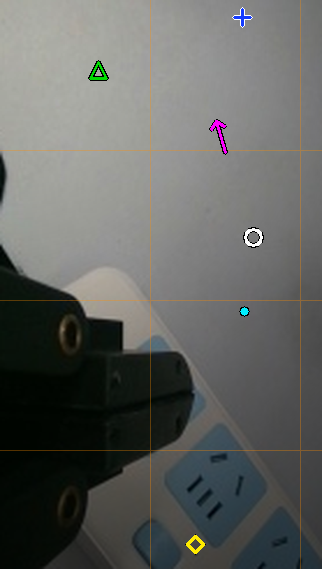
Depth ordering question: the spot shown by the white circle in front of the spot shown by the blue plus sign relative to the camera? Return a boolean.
true
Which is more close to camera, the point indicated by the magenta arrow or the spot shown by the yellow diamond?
the spot shown by the yellow diamond
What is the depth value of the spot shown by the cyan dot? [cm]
about 24.8cm
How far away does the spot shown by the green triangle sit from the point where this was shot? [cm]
about 26.0cm
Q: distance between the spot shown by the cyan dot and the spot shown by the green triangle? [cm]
about 13.7cm
